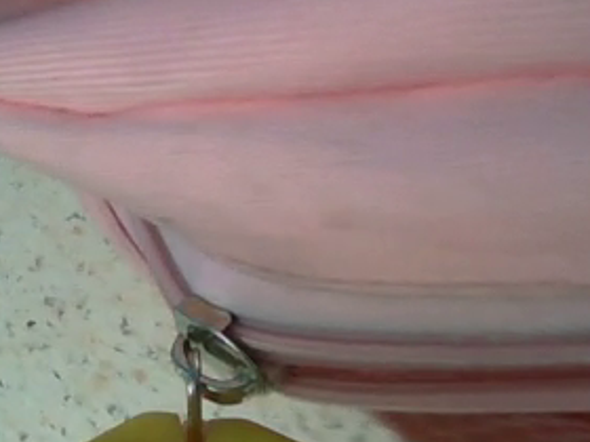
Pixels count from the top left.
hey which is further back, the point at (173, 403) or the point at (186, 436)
Of the point at (173, 403) and the point at (186, 436), the one with the larger depth is the point at (173, 403).

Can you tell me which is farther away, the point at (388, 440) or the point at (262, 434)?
Of the point at (388, 440) and the point at (262, 434), the one farther from the camera is the point at (388, 440).

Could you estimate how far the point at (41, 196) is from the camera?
The point at (41, 196) sits 20cm from the camera.

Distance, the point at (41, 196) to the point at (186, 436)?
The 3D distance between the point at (41, 196) and the point at (186, 436) comes to 13cm.

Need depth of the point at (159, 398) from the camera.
Measured from the camera, the point at (159, 398) is 18cm away.

